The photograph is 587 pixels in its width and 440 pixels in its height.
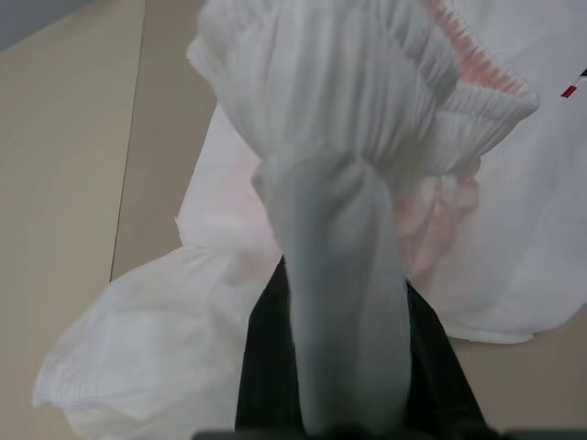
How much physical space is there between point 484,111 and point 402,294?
0.056 m

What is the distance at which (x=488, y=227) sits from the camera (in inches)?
7.21

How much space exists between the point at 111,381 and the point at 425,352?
164 millimetres

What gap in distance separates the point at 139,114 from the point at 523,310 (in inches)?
14.45

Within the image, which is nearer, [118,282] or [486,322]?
[486,322]

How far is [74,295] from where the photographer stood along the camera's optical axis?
0.277m

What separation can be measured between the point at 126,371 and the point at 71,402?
34 millimetres

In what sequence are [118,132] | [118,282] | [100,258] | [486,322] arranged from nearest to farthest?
[486,322], [118,282], [100,258], [118,132]

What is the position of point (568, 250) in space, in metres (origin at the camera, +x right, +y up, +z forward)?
(0.132, -0.014, 0.169)

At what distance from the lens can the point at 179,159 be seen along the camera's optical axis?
1.024ft

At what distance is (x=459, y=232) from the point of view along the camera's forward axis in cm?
17.8

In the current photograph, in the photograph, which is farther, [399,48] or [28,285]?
[28,285]

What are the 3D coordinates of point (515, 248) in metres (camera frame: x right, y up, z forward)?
(0.111, -0.013, 0.176)

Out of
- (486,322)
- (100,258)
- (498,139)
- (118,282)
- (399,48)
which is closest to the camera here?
(399,48)

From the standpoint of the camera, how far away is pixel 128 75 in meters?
0.420

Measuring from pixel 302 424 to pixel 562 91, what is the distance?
22.7 centimetres

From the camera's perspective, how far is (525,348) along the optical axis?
160 millimetres

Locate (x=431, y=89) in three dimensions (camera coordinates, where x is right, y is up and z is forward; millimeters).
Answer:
(30, 28, 75)

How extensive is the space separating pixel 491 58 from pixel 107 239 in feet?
0.947

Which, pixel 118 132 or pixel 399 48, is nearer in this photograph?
pixel 399 48

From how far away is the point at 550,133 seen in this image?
7.35 inches

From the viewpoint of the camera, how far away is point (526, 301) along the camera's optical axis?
0.164m

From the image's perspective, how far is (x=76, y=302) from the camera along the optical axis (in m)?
0.273
